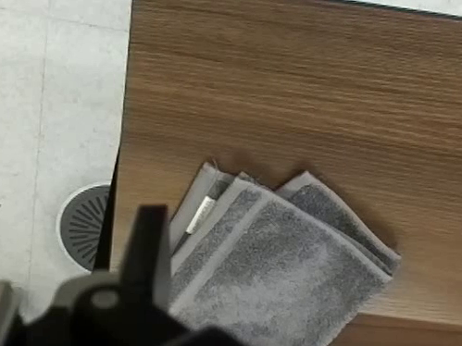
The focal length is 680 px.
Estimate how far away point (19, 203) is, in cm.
140.0
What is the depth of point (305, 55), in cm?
53.6
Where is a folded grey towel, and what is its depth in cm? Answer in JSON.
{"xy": [288, 273], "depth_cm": 63.1}
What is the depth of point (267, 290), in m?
0.642
